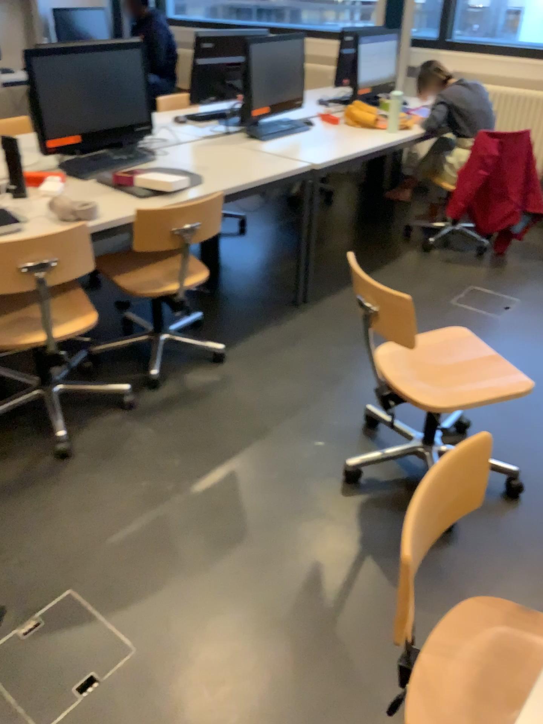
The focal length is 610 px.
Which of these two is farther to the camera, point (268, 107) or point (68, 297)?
point (268, 107)

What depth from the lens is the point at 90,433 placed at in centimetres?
226

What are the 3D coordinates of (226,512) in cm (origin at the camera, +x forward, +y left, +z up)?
(194, 14, -50)

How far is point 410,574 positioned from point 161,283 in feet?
5.56

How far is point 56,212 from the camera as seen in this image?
210 centimetres

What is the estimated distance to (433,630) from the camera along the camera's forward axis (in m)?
1.16

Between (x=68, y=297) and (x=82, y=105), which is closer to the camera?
(x=68, y=297)

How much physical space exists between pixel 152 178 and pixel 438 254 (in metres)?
2.10

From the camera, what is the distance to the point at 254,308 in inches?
125

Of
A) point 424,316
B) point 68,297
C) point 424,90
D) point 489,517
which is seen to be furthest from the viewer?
point 424,90

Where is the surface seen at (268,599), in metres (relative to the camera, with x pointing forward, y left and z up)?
(1.66, 0.00, -0.67)

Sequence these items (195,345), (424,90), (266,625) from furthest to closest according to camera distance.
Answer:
(424,90) → (195,345) → (266,625)

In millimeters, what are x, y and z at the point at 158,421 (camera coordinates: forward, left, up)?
(2326, 428, -257)

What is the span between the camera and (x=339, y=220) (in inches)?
169

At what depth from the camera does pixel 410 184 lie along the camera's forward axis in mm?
4348

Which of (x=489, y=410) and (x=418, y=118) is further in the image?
(x=418, y=118)

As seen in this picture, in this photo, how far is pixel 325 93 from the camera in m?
4.22

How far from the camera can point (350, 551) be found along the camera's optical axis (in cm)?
181

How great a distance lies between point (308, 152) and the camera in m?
3.07

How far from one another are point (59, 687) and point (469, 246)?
11.3 feet

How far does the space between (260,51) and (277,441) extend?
219cm

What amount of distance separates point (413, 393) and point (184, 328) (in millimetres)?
1387

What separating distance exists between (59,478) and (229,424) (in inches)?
25.1
